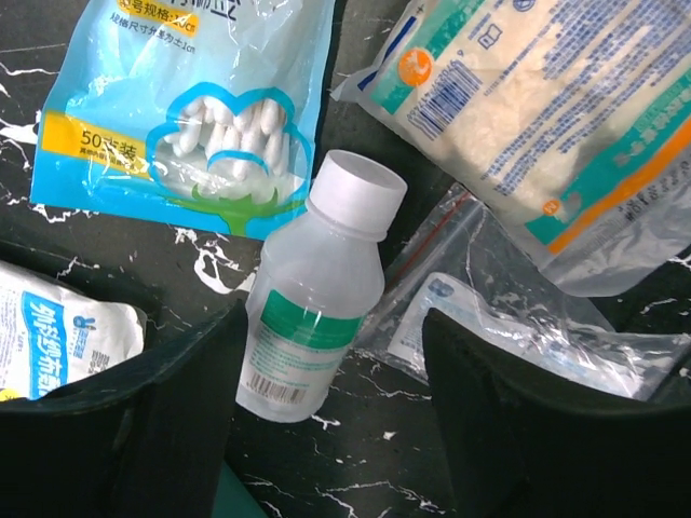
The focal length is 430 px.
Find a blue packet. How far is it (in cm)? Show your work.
Location: (180, 113)
Endpoints: (54, 86), (316, 122)
Span in pixels = √((316 - 54)² + (122 - 86)²) = 264 px
Actual span ≈ 8.2 cm
Depth = focal length × actual span / span in pixels = 430 × 8.2 / 264 = 13.4 cm
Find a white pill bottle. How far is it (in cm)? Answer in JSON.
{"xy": [320, 277], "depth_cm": 13.4}
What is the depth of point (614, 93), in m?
0.122
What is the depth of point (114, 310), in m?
0.183
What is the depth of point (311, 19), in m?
0.121
